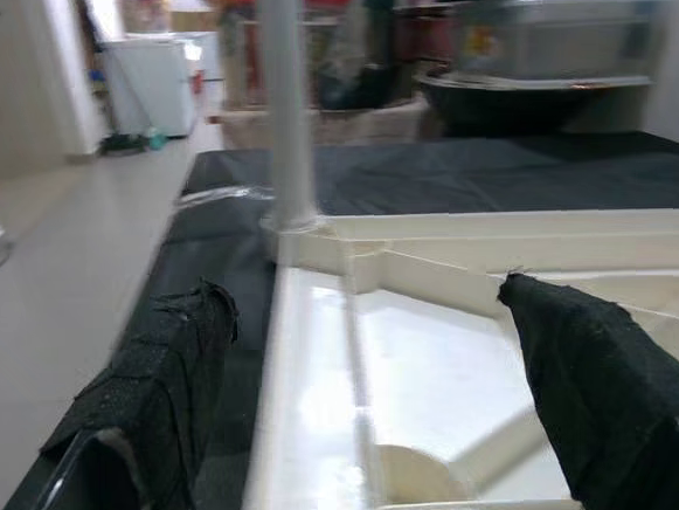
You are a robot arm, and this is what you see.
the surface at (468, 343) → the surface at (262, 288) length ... 15.6 cm
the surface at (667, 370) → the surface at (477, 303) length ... 28.1 cm
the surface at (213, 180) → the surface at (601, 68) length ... 70.4 cm
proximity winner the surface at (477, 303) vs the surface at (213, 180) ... The surface at (477, 303)
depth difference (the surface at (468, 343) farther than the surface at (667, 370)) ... 24.7 cm
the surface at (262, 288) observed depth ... 36.4 cm
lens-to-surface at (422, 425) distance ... 24.4 cm
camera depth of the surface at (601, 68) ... 83.1 cm
